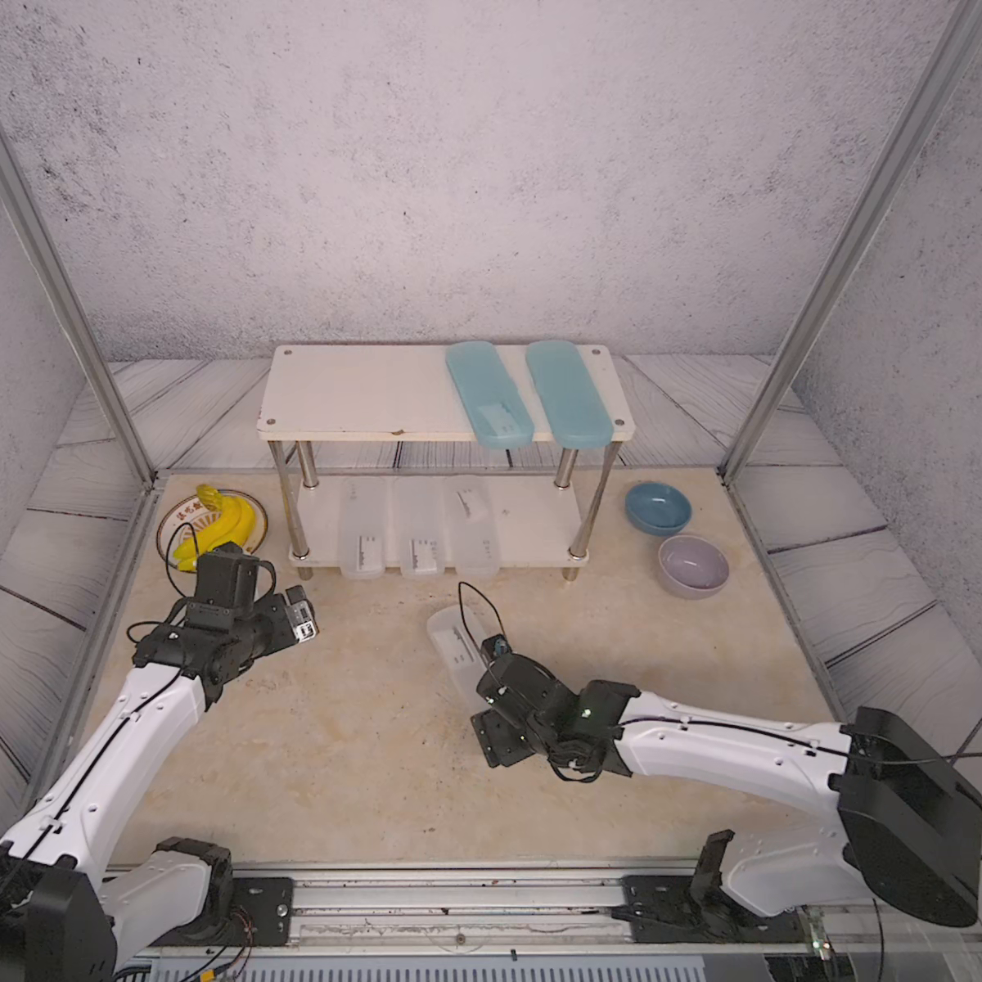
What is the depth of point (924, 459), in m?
0.81
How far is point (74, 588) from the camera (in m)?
1.03
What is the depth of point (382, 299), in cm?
100.2
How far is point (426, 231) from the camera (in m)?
0.92
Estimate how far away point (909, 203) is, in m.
0.83
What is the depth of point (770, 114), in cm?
80.4
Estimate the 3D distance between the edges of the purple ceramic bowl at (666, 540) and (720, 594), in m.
0.12
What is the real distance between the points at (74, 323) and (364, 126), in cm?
55.0
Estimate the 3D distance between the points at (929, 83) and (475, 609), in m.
0.91
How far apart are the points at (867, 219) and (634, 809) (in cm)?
88.6
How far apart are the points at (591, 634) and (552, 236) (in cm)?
61.9
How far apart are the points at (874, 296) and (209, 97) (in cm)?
95.9
